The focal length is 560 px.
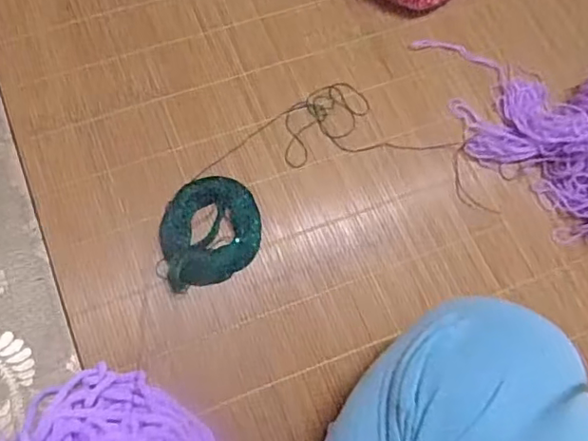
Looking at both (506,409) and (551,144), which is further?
(551,144)

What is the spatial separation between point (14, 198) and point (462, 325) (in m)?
0.41

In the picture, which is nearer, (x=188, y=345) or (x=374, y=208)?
(x=188, y=345)

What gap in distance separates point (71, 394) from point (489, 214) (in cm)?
43.7

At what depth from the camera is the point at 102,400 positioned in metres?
0.45

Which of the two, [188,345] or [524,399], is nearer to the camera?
[524,399]

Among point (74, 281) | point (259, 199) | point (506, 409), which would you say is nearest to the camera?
point (506, 409)

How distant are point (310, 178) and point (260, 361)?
7.29 inches

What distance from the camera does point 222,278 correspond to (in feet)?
1.73

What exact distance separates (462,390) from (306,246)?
201 millimetres

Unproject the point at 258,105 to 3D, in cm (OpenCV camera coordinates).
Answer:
(-3.9, -12.4, 58.7)

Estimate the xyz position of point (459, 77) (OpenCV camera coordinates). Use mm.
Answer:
(181, -161, 641)

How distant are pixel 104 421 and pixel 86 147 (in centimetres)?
26.1

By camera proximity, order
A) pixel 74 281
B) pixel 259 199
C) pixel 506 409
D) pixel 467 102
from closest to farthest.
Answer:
pixel 506 409
pixel 74 281
pixel 259 199
pixel 467 102

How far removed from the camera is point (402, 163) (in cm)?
60.0

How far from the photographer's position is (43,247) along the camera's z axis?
502 millimetres

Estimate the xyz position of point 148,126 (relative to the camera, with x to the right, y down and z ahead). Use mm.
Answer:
(-151, -97, 555)

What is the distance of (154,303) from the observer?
1.665 feet

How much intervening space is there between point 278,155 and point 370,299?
168mm

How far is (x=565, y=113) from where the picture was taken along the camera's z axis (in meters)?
0.60

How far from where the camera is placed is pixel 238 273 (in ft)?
1.75

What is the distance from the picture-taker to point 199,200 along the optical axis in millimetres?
539

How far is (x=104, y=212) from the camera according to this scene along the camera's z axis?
1.713ft
